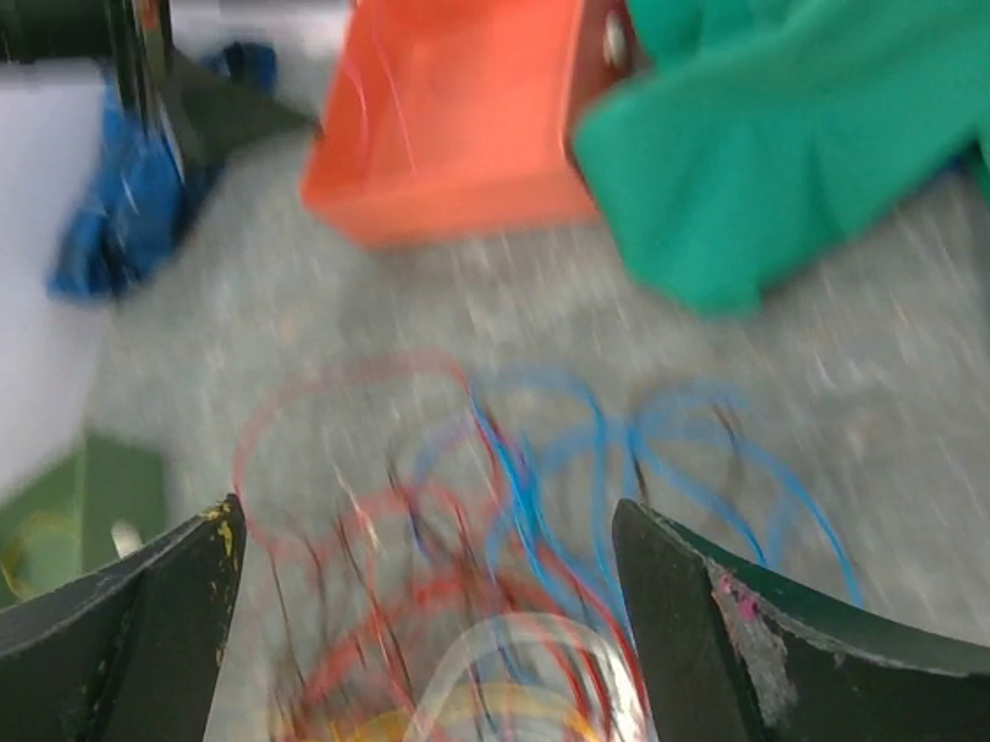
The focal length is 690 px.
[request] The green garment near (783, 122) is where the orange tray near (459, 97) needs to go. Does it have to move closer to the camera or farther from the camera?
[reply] Closer.
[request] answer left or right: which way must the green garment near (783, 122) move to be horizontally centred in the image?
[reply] Left.
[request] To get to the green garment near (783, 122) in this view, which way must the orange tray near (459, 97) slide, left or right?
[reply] Right.
